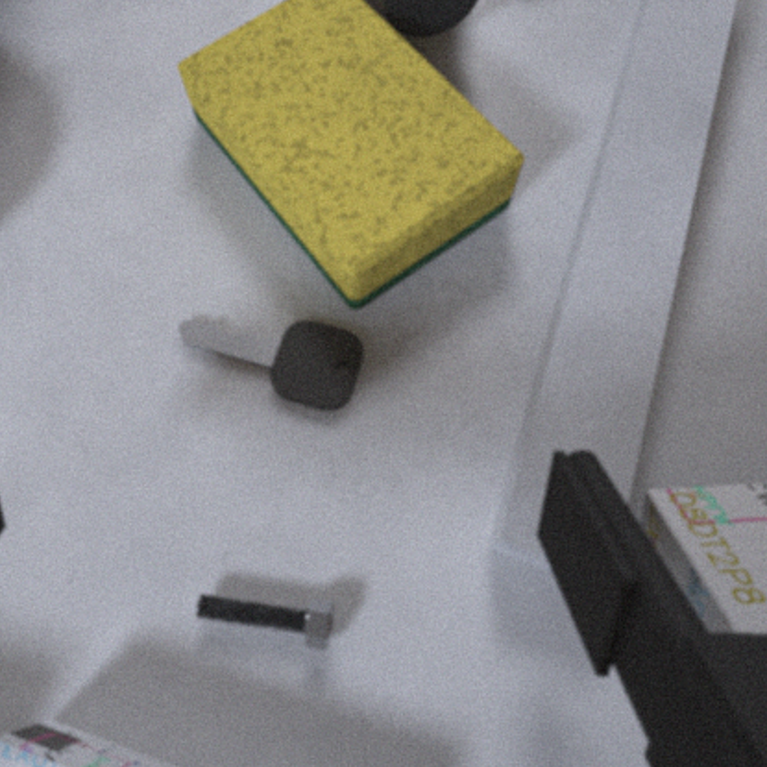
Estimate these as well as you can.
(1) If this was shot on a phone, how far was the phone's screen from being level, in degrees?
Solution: 18
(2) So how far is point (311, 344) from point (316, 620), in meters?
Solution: 0.070
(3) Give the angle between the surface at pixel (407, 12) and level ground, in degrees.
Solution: 90
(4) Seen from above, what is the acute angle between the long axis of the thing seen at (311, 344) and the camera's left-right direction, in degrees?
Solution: 16
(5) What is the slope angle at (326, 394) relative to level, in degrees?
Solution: 0
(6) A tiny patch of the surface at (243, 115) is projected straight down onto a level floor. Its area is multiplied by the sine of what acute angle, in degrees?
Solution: 89
